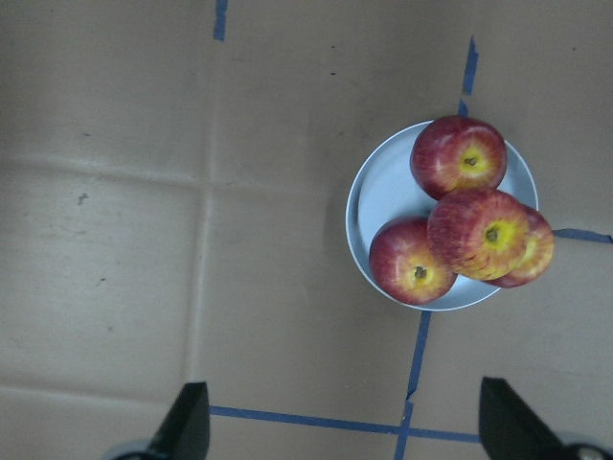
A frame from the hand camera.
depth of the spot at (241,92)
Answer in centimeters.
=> It's about 41.4 cm away.
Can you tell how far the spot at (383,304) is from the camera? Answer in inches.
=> Its depth is about 17.8 in.
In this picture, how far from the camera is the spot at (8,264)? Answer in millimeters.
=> The camera is 437 mm from the spot at (8,264).
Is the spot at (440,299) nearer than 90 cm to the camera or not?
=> yes
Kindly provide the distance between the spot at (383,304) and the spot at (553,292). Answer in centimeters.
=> The distance is about 17.5 cm.
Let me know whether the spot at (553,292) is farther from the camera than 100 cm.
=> no
